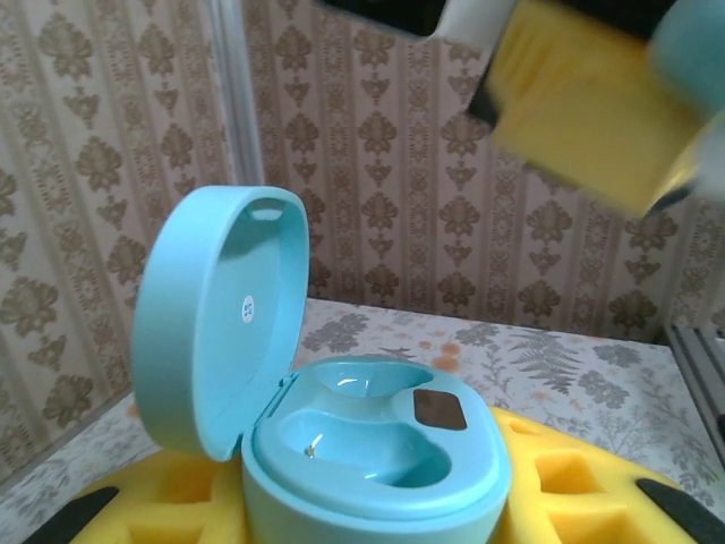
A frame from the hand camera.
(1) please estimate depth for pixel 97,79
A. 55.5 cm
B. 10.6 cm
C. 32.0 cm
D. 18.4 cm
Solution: A
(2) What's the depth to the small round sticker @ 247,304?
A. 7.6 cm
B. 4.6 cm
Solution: A
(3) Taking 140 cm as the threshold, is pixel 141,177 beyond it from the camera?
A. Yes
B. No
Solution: B
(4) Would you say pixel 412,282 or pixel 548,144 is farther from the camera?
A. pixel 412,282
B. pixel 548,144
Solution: A
